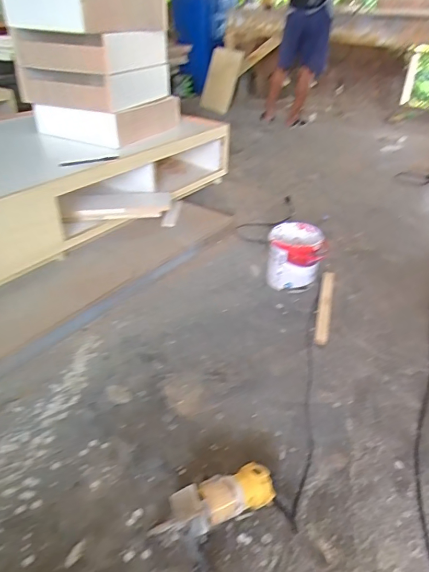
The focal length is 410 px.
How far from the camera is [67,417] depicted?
100.8 centimetres

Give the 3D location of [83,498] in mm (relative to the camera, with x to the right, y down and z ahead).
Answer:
(-267, 433, 849)

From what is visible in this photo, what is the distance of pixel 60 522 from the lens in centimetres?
81.1

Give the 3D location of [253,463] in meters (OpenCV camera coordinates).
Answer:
(0.079, 0.359, 0.841)

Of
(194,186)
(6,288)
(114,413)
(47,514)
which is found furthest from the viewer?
(194,186)

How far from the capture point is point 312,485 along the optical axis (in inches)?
34.73

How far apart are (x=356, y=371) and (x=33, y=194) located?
1088 millimetres

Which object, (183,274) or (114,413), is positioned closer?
(114,413)

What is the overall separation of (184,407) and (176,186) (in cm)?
128.3

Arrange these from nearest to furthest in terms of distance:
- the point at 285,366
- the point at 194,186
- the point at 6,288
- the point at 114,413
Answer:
the point at 114,413
the point at 285,366
the point at 6,288
the point at 194,186

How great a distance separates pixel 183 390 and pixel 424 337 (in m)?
0.750

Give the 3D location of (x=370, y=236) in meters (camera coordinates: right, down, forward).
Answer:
(0.657, -0.208, 1.742)

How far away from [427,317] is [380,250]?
417 mm

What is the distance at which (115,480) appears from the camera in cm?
88.1

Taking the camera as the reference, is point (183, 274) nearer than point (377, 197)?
Yes

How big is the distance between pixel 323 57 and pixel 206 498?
2.610m

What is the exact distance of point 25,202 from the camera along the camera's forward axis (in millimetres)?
1256

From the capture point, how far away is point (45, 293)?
1348mm

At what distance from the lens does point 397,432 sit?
99.2 centimetres

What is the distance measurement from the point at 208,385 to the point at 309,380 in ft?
0.889

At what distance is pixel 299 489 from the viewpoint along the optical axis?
2.871 ft

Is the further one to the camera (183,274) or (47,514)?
(183,274)

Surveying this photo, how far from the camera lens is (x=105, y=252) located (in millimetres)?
1518
